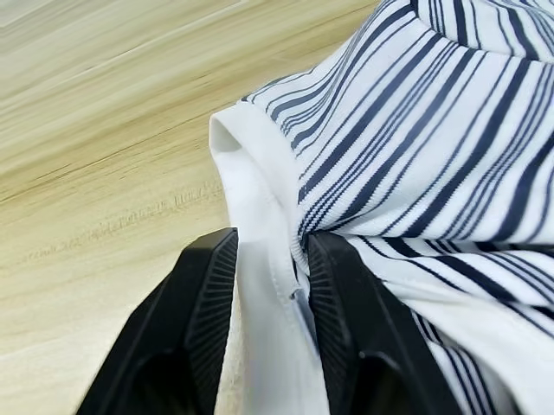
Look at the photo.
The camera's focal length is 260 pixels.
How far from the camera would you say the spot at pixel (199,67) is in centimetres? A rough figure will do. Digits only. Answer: 17
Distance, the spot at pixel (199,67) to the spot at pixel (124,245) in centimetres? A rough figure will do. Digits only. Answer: 12
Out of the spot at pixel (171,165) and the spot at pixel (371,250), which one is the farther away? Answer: spot at pixel (171,165)
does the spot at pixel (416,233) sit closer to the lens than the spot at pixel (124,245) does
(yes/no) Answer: yes
